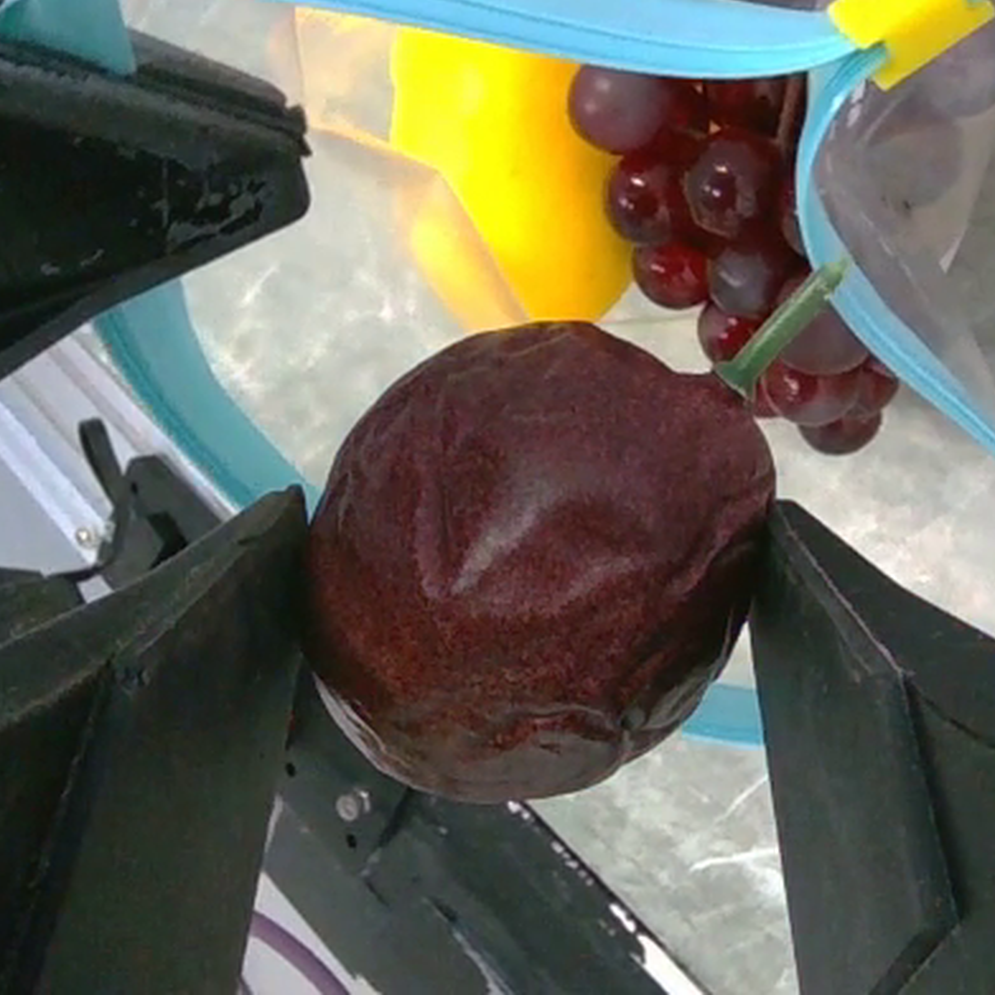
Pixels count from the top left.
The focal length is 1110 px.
[request] From the dark reddish-brown fruit at column 525, row 556, in which camera directions and by how much does the yellow fruit at column 482, row 92 lie? Left/right, up/down, forward/back please. In millimeters, please. Roughly is fine.
[reply] 15 mm to the left, 80 mm up, 124 mm forward.
[request] With fingers that open to 60 mm, is the dark reddish-brown fruit at column 525, row 556 narrow enough for the gripper to close around it? (yes/no)
[reply] Yes.
